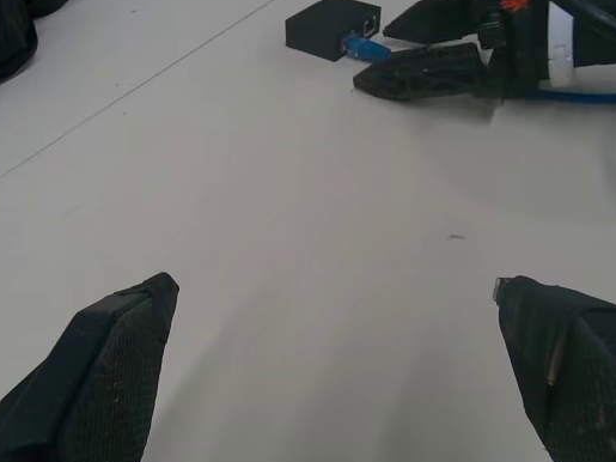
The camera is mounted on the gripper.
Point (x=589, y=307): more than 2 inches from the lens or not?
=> Yes.
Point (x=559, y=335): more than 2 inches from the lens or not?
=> Yes.
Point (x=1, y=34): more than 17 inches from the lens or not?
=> No.
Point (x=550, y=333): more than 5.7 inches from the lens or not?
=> No.
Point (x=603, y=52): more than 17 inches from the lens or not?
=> No.
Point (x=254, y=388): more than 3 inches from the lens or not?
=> Yes.
